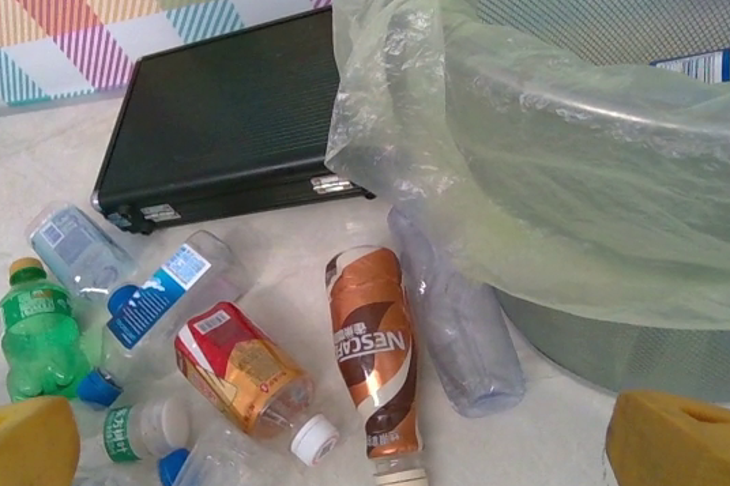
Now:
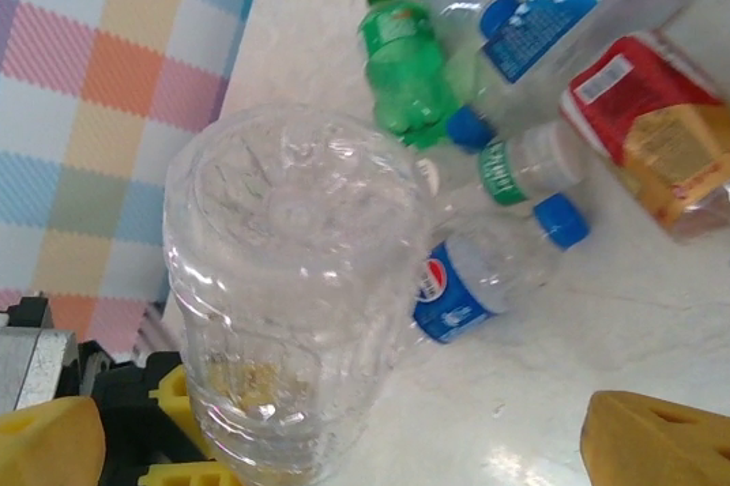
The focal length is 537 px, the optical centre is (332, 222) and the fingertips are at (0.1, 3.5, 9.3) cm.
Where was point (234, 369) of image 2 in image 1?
out of view
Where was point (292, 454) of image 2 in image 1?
out of view
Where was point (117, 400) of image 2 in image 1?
out of view
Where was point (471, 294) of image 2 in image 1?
out of view
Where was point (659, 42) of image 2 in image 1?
[238, 307]
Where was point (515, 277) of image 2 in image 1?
out of view
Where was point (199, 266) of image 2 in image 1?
out of view
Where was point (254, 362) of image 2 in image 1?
out of view
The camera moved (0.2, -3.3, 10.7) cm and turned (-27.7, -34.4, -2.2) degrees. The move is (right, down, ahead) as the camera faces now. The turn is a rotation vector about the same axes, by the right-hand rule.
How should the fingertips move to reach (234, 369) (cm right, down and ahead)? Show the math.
Same point in image 1: out of view, so can't triangulate
Depth by eye ≈ 13.3 cm
Right of the camera = (x - centre x) × depth / focal length = (234 - 332) × 13.3 / 537 = -2.4 cm
Down from the camera = (y - centre y) × depth / focal length = (369 - 222) × 13.3 / 537 = 3.6 cm
From the fingertips = (right, down, depth) - fingertips = (-2.4, 3.6, 13.3) - (0.1, 3.5, 9.3) = (-2.5, 0.1, 4.0) cm
Between the fingers? no
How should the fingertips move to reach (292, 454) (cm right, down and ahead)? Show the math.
Same point in image 1: out of view, so can't triangulate
Depth by eye ≈ 15.7 cm
Right of the camera = (x - centre x) × depth / focal length = (292 - 332) × 15.7 / 537 = -1.2 cm
Down from the camera = (y - centre y) × depth / focal length = (454 - 222) × 15.7 / 537 = 6.8 cm
From the fingertips = (right, down, depth) - fingertips = (-1.2, 6.8, 15.7) - (0.1, 3.5, 9.3) = (-1.3, 3.3, 6.4) cm
Between the fingers? no
